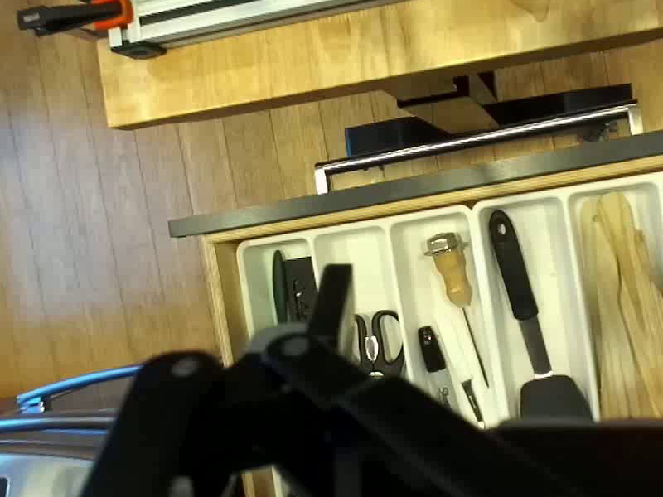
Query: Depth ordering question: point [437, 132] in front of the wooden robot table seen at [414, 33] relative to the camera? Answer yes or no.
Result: No.
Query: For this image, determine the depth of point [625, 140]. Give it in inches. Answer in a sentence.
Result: In camera coordinates, point [625, 140] has a depth of 20.7 inches.
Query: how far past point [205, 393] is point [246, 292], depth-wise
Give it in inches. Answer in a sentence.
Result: Point [246, 292] sits deeper in the scene than point [205, 393], by 24.6 inches.
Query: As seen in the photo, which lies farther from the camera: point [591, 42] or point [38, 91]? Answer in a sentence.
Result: As for point [591, 42] and point [38, 91], the farther away is point [38, 91].
